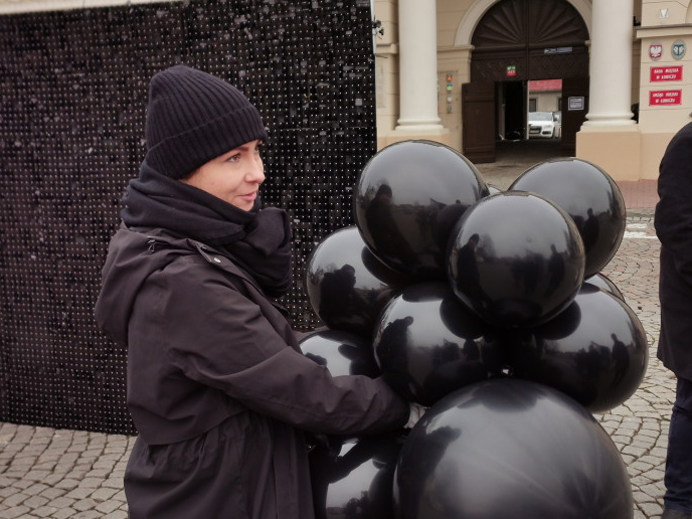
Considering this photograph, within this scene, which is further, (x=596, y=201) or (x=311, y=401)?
(x=596, y=201)

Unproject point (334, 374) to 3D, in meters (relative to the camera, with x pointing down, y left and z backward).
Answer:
(0.31, 0.03, -2.08)

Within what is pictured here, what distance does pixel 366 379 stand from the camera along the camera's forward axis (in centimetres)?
183

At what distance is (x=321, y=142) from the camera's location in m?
4.14

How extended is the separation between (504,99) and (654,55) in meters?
12.3

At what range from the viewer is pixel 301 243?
4.32 m

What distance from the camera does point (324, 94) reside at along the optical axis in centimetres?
408

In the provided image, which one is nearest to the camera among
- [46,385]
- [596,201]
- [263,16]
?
[596,201]

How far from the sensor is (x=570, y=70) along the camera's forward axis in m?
19.9

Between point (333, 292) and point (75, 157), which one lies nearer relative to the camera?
point (333, 292)

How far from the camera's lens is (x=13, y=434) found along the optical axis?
4911mm

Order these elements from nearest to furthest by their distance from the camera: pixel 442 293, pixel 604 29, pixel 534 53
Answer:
pixel 442 293 < pixel 604 29 < pixel 534 53

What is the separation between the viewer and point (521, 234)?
1.76 m

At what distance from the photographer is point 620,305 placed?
208cm

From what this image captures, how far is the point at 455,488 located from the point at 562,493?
0.21 metres

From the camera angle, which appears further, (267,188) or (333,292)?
(267,188)

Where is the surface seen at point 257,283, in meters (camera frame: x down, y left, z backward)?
(0.06, 0.21, -1.89)

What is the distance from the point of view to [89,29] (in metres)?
4.43

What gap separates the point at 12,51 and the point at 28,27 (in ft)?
0.59

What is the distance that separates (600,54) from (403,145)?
15.9m

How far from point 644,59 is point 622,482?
16.7 metres

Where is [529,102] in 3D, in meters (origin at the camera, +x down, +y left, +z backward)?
(-5.99, -6.97, -30.04)

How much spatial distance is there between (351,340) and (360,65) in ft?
7.07
